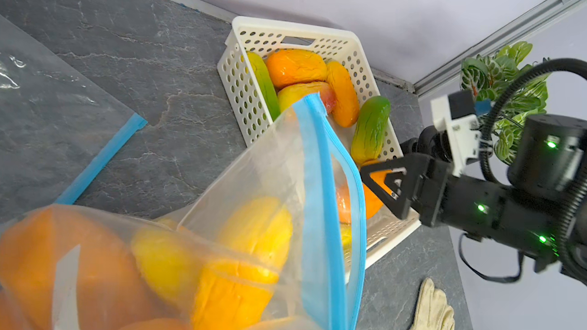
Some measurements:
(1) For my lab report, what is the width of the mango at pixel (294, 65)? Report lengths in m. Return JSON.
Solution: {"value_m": 0.047}
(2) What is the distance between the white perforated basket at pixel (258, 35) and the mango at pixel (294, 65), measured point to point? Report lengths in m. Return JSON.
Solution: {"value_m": 0.063}
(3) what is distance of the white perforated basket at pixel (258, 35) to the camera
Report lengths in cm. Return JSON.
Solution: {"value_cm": 40.9}
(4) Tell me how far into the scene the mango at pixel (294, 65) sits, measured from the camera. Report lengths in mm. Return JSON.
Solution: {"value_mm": 450}
